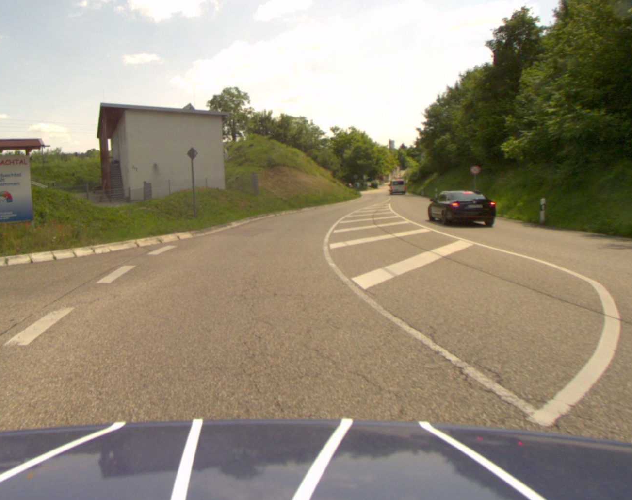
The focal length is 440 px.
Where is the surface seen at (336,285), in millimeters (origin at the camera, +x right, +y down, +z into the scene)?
(244, 627, 8711)

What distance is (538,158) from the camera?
27.7m

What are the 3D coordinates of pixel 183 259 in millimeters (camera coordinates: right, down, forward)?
(-3154, 250, 10042)

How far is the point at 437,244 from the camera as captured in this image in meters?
15.5

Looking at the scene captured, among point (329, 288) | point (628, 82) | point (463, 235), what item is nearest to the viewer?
point (329, 288)

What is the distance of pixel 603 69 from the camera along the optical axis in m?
21.5

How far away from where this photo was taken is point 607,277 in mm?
10669

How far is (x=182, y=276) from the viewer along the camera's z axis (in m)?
8.13

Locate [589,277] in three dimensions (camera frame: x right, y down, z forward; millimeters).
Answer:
(5061, 446, 10581)

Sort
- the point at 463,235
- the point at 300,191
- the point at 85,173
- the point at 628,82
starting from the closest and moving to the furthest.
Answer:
1. the point at 463,235
2. the point at 628,82
3. the point at 300,191
4. the point at 85,173

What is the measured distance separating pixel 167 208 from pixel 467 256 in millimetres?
11249

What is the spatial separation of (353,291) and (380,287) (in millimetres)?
634

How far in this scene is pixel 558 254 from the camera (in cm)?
1382

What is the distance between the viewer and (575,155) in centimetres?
2159

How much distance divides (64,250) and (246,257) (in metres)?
4.59

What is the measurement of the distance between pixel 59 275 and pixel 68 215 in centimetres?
580

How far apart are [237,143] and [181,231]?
45.8 m

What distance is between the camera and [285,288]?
819 centimetres

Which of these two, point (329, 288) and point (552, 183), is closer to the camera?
point (329, 288)

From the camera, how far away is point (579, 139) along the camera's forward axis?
64.8 feet

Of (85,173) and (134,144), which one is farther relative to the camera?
(85,173)

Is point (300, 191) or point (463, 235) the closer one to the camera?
point (463, 235)

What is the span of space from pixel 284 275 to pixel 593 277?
6.01m
